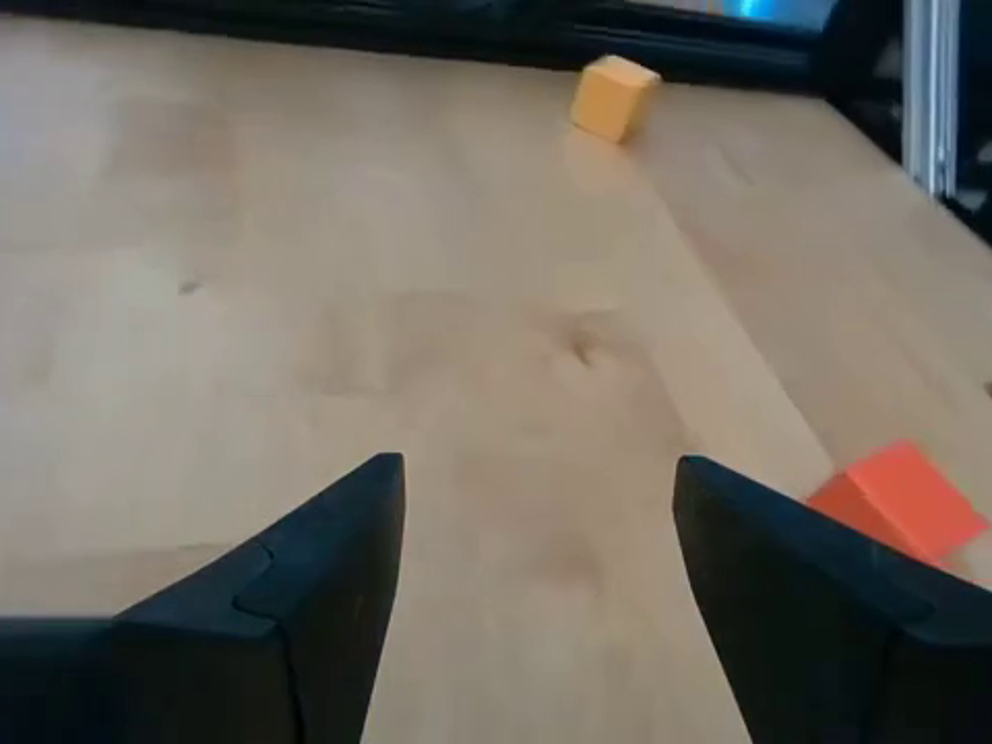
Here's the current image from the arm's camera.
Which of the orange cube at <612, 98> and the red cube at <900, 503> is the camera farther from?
the orange cube
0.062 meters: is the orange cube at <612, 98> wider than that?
nope
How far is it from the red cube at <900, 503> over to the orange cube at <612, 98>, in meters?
0.236 meters
